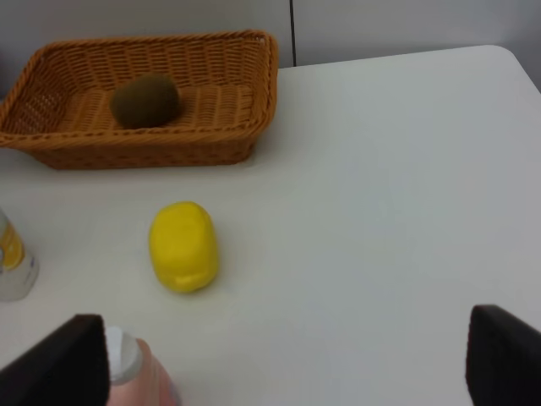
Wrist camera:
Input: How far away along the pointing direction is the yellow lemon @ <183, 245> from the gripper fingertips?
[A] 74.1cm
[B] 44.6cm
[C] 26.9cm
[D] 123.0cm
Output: [C]
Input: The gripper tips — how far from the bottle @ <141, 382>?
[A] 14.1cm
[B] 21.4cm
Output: [B]
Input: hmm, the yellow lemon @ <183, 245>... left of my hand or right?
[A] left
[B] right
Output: [A]
